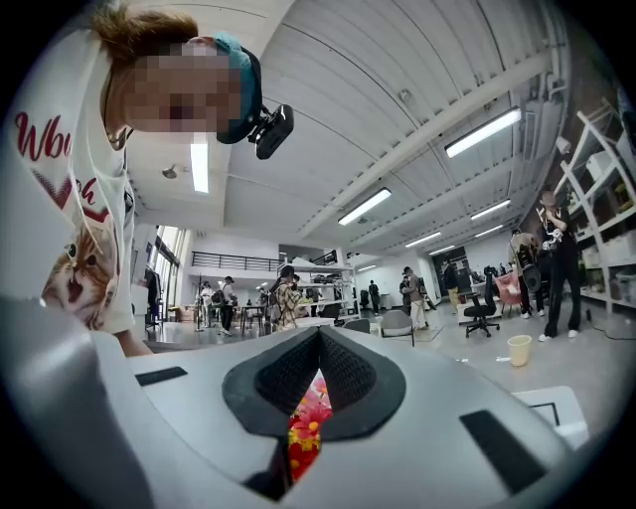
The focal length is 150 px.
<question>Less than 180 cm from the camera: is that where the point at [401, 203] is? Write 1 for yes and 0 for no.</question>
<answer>0</answer>
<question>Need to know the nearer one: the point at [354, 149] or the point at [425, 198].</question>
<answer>the point at [354, 149]</answer>
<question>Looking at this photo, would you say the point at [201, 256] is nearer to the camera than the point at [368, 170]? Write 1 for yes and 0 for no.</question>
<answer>0</answer>
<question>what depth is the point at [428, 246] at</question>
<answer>approx. 479 cm</answer>
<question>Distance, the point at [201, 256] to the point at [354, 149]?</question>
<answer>approx. 638 cm</answer>
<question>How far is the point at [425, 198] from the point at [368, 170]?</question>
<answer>approx. 185 cm</answer>
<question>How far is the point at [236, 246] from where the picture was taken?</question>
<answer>approx. 531 cm</answer>
